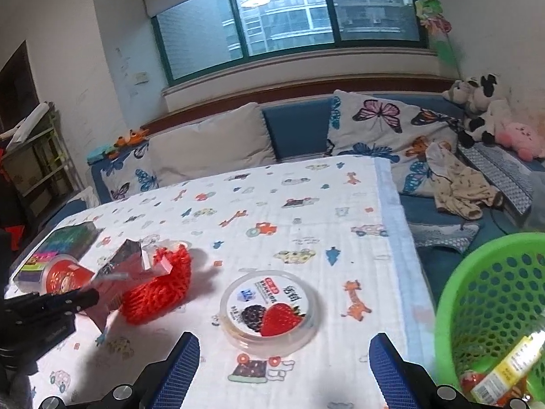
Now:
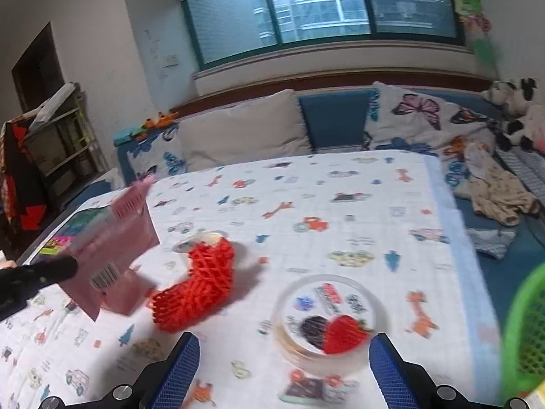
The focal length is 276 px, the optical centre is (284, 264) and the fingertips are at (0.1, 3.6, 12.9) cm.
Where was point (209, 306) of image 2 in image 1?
[166, 304]
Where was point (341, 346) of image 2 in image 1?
[276, 329]
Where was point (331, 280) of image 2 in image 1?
[272, 275]
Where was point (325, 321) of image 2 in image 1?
[263, 309]
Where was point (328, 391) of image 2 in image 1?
[270, 370]
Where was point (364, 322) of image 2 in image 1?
[298, 308]
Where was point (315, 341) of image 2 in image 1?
[253, 326]
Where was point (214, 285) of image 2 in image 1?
[169, 285]
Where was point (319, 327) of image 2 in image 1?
[257, 314]
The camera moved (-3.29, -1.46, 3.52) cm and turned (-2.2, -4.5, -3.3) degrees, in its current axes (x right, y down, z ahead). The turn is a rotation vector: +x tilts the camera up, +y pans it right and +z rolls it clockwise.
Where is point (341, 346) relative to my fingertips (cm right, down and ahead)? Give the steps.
In image 1: (276, 329)
Lens distortion: small
With the camera's turn undone = (276, 329) rotated by (2.2, 4.5, 3.3) degrees = (294, 318)
Disparity in x = 294 − 341 = -47 px
Pixels from centre = 294 − 284 = 10 px
Depth = (focal length × move right − pixels from centre × move ahead) / disparity = (276 × (-3.29) − 10 × 3.52) / (-47) = (-908.04 − 35.2) / (-47) = -943.24 / (-47) = 20.1 cm
Right of the camera ≈ 4.4 cm
Down from the camera ≈ 6.2 cm
From the fingertips = (right, down, depth) − fingertips = (4.4, 6.2, 20.1) − (0.1, 3.6, 12.9) = (4.3, 2.6, 7.2) cm
Between the fingers? no
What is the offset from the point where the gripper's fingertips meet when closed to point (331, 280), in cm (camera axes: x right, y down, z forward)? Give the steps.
In image 1: (272, 275)
Lens distortion: small
With the camera's turn undone = (272, 275) rotated by (2.2, 4.5, 3.3) degrees = (293, 264)
Disparity in x = 293 − 331 = -38 px
Pixels from centre = 293 − 284 = 9 px
Depth = (focal length × move right − pixels from centre × move ahead) / disparity = (276 × (-3.29) − 9 × 3.52) / (-38) = (-908.04 − 31.68) / (-38) = -939.72 / (-38) = 24.7 cm
Right of the camera = (x − centre x) × depth / focal length = (331 − 284) × 24.7 / 276 = 4.2 cm
Down from the camera = (y − centre y) × depth / focal length = (280 − 264) × 24.7 / 276 = 1.4 cm
From the fingertips = (right, down, depth) − fingertips = (4.2, 1.4, 24.7) − (0.1, 3.6, 12.9) = (4.1, -2.2, 11.8) cm
Between the fingers? no
